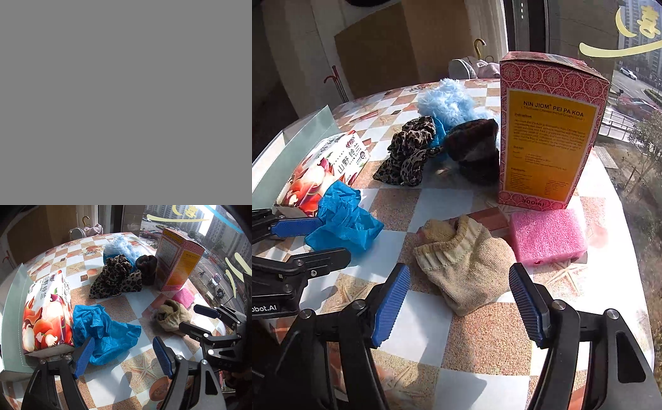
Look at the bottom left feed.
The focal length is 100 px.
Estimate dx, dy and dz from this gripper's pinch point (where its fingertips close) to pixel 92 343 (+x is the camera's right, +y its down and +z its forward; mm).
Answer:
(-37, 2, -22)

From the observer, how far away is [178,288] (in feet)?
0.800

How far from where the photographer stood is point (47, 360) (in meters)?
0.130

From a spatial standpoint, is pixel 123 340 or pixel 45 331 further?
pixel 123 340

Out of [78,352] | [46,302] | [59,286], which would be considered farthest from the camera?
[59,286]

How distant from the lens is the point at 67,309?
0.148m

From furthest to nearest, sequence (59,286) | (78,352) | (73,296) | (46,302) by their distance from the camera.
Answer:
(73,296) → (59,286) → (46,302) → (78,352)

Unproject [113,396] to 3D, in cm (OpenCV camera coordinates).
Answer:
(-1.6, 13.3, 11.3)

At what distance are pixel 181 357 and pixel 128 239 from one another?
1.760ft

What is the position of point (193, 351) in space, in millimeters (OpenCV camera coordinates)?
(152, 84, 158)

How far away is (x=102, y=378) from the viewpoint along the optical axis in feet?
0.427

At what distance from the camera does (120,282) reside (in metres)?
0.178

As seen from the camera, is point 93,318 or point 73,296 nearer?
point 93,318

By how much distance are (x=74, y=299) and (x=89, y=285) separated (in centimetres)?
5.2

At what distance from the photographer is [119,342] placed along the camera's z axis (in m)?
0.144

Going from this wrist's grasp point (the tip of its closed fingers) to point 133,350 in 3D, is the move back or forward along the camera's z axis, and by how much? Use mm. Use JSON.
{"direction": "forward", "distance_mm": 31}

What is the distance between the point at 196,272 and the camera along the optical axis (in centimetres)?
238.4

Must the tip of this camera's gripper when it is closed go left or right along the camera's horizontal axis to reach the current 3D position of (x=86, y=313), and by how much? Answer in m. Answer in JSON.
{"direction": "left", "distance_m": 0.055}

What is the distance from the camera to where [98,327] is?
0.402ft

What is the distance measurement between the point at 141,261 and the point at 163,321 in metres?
0.137

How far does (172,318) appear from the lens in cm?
16.3

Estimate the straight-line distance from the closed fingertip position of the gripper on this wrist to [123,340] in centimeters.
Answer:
1.6

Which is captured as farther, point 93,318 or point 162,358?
point 93,318

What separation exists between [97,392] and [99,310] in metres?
0.136

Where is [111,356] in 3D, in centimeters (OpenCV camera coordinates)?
(-1.7, 6.4, 13.1)

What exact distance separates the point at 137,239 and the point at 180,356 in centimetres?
56.8

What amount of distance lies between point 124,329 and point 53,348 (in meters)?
0.108
